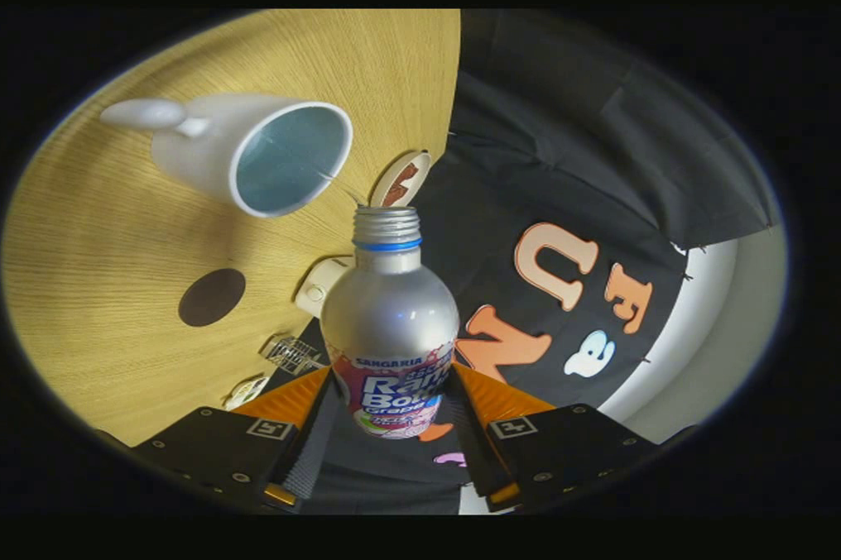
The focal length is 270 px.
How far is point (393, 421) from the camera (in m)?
0.126
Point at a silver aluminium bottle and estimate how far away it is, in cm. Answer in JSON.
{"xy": [391, 320], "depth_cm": 10.1}
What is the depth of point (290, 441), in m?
0.065
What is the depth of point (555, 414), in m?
0.069
